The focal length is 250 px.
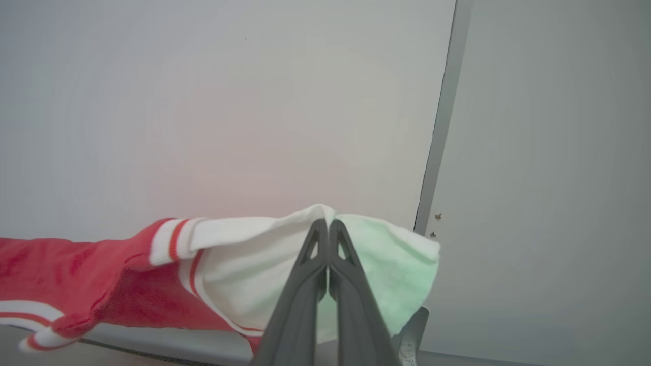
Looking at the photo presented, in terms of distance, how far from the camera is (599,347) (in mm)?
474

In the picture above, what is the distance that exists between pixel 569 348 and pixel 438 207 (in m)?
0.45

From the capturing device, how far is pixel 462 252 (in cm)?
41.5

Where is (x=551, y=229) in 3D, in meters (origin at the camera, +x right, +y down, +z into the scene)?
(0.362, 0.075, 0.389)

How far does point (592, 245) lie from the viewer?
1.293 feet

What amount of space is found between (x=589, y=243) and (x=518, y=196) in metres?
0.16

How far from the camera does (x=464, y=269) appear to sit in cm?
42.9

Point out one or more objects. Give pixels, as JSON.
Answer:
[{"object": "jersey", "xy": [239, 254]}, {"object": "smooth pale wall", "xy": [203, 101]}]

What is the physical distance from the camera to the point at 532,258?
41.1cm

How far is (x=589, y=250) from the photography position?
39.8 centimetres

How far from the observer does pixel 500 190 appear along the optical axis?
14.90 inches

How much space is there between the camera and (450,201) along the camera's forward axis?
0.39 metres

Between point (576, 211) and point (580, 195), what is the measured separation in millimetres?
25

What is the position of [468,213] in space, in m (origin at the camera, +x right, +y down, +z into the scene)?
(0.225, 0.050, 0.389)

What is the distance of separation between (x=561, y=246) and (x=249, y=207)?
0.51 m
